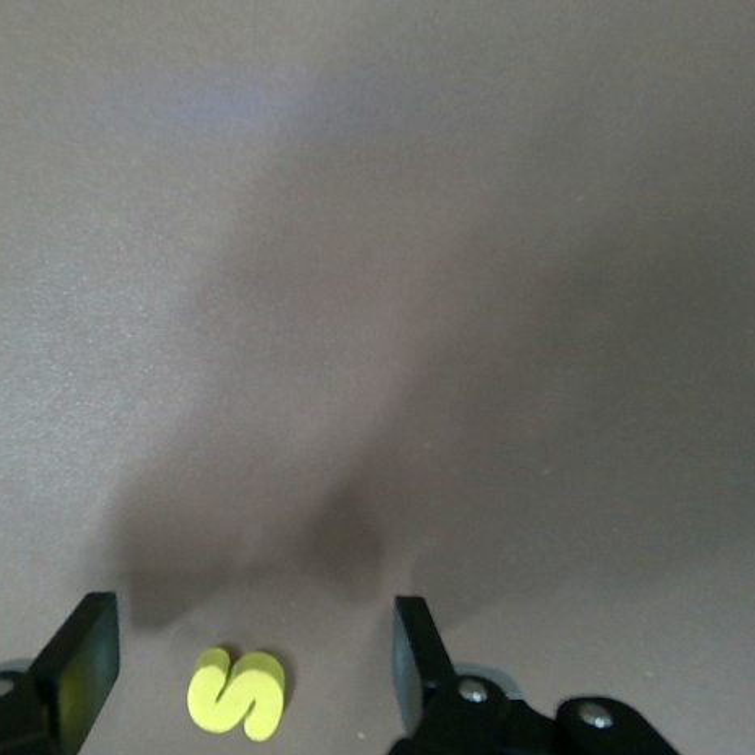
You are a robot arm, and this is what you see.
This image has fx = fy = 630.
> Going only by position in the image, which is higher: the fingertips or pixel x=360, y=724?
the fingertips
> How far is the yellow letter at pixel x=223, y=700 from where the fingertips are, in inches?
roughly 0.8 inches
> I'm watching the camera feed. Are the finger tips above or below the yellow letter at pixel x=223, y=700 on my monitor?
above
